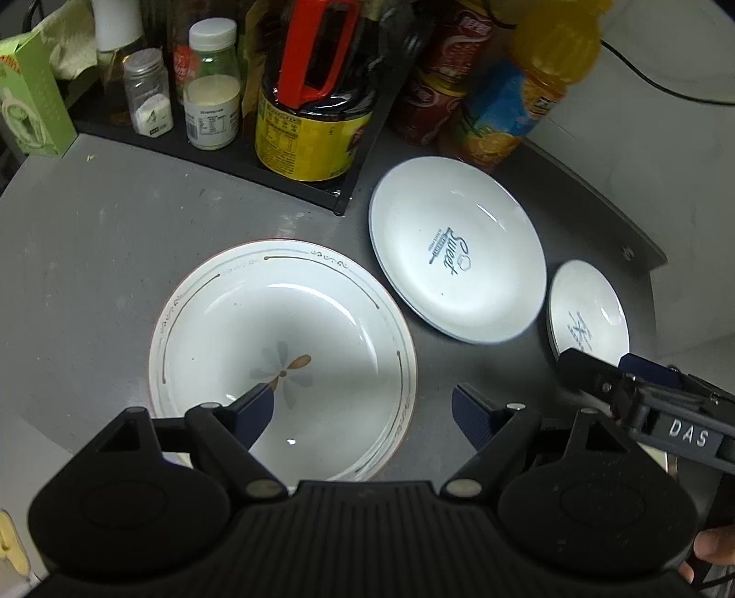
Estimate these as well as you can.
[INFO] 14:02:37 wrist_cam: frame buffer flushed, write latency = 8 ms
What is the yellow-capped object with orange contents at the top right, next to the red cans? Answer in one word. Bottle
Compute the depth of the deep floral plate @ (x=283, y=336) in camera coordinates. 262mm
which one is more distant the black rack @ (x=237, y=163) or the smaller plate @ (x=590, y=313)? The smaller plate
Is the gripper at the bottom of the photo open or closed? The gripper is open.
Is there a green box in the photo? Yes, there is a green box in the photo.
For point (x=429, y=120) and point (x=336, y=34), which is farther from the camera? Point (x=429, y=120)
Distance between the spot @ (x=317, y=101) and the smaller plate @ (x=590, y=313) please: 396mm
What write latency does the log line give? 8 ms
